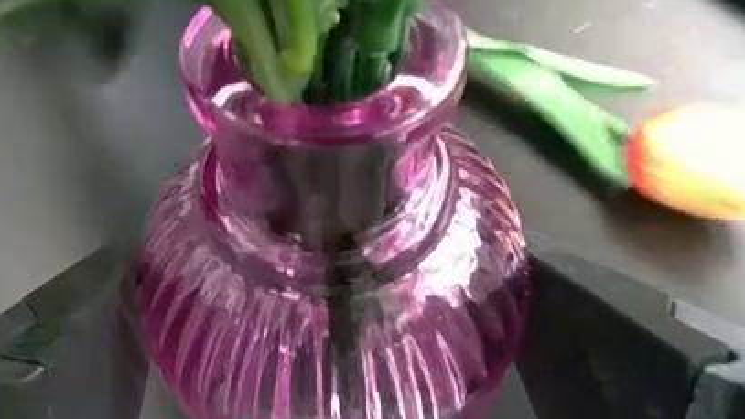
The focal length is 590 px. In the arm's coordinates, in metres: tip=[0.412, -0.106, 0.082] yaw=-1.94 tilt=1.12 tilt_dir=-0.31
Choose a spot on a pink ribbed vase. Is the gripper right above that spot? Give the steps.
Pink ribbed vase: pixel (332, 352)
Where the gripper would land: (343, 249)
Gap right in the picture ~ -0.003 m
Gap up in the picture ~ -0.027 m
Picture right, in the arm's axes = (cos(yaw), sin(yaw)) = (cos(-1.94), sin(-1.94)) = (-0.361, -0.933)
Picture up, in the arm's axes = (-sin(yaw), cos(yaw)) = (0.933, -0.361)
Move = gap right * picture right + gap up * picture up = -0.003 * (-0.361, -0.933) + (-0.027) * (0.933, -0.361) = (-0.024, 0.013) m
Target = tip + move = (0.412, -0.106) + (-0.024, 0.013) = (0.388, -0.093) m
Length of the move = sqrt((-0.024)**2 + 0.013**2) = 0.027 m
Lined up (within 0.02 m)? 0.027 >= 0.02, so no
